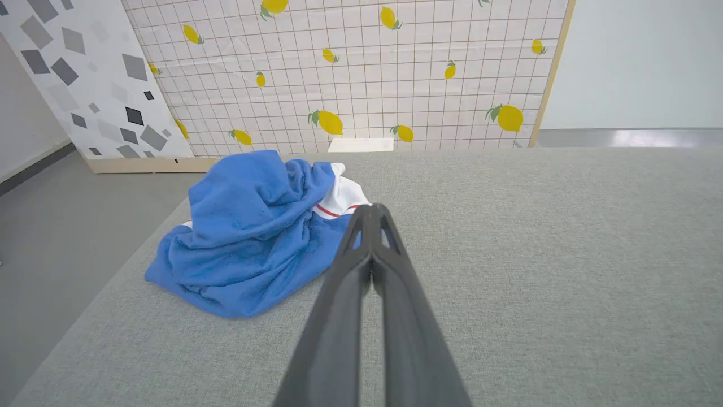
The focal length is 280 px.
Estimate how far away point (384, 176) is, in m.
0.39
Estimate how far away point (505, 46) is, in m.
0.77
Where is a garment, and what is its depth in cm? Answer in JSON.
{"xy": [255, 246], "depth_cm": 25.8}
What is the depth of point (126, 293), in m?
0.28
